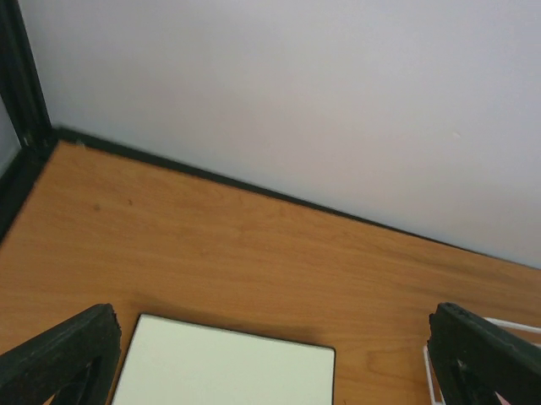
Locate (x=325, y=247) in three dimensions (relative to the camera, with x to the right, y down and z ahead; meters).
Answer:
(0.080, 0.062, 0.464)

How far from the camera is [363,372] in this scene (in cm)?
39.2

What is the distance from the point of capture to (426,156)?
41.1 cm

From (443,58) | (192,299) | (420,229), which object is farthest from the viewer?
(420,229)

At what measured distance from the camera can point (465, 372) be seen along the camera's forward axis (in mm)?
79

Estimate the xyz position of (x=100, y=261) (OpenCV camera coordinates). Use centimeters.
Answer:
(-17.8, 6.1, 34.9)

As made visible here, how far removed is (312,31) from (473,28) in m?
0.136

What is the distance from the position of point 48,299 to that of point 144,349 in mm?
106

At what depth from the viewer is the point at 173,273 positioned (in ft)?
1.216

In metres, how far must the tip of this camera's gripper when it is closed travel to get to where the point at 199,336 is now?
0.265

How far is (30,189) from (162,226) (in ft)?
0.532

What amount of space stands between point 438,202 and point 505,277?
0.228m

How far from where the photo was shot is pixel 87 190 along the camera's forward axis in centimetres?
38.2

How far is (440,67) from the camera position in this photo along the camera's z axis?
1.019ft

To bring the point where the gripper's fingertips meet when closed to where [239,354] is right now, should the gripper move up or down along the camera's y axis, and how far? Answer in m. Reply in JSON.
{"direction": "down", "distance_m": 0.120}

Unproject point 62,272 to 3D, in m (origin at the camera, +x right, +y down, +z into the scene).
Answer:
(-0.208, 0.070, 0.331)

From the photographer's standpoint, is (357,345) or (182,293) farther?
(357,345)

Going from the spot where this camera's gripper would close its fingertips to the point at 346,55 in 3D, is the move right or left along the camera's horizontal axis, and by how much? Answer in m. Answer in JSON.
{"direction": "right", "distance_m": 0.073}

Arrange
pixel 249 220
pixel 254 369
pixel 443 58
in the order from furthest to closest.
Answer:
pixel 249 220
pixel 254 369
pixel 443 58

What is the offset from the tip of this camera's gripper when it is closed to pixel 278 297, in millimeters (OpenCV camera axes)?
(12, 79, 307)

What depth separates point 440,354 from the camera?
0.088 meters

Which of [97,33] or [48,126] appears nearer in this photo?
[97,33]

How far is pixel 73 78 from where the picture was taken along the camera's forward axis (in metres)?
0.370

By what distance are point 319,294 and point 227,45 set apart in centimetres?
30.8

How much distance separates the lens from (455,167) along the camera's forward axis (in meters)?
0.421

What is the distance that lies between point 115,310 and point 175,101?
237 mm

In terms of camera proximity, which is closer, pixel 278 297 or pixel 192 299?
pixel 192 299
